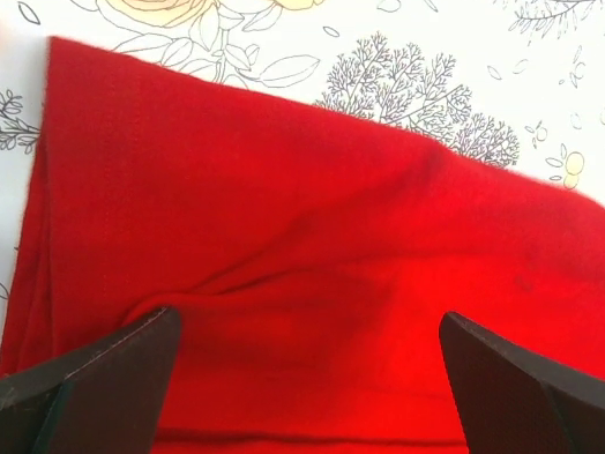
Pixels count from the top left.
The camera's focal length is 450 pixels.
Measured at the fingertips, my distance to the red cloth near (312, 238) is 3.0 centimetres.
